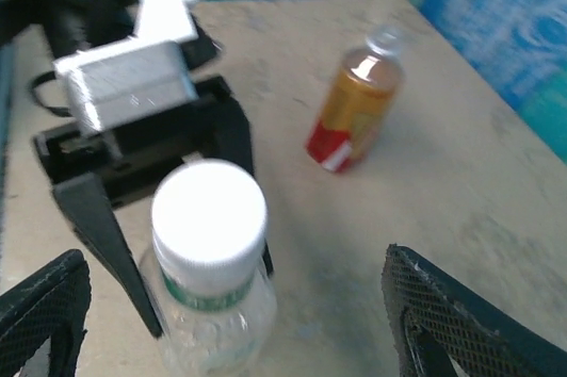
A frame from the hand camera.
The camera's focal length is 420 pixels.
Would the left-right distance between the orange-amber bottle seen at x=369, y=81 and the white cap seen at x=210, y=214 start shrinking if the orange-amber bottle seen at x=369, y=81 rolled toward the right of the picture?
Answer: no
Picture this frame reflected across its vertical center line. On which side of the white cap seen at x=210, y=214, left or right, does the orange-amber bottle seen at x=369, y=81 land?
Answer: left
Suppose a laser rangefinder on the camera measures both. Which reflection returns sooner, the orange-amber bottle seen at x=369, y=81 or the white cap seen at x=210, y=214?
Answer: the white cap
